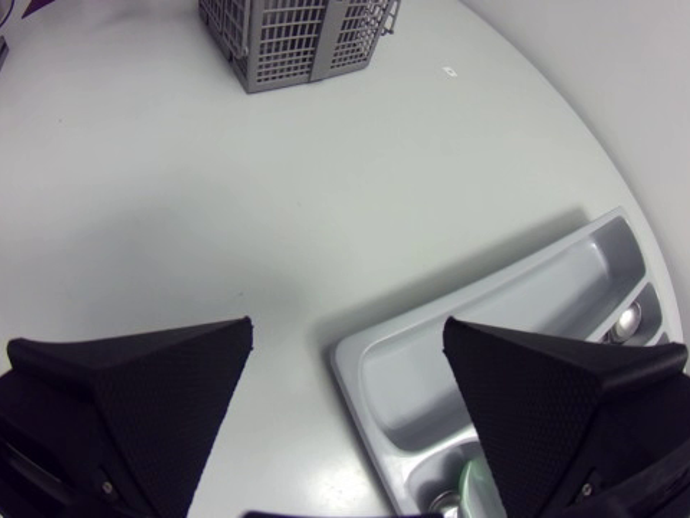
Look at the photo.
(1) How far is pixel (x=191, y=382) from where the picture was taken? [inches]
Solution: Approx. 2.6 inches.
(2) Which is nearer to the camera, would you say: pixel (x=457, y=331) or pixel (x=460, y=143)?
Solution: Pixel (x=457, y=331).
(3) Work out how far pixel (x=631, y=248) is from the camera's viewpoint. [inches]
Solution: Approx. 12.6 inches.
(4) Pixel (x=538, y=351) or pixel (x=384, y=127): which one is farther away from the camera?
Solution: Pixel (x=384, y=127).
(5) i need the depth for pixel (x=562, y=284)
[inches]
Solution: Approx. 13.3 inches.
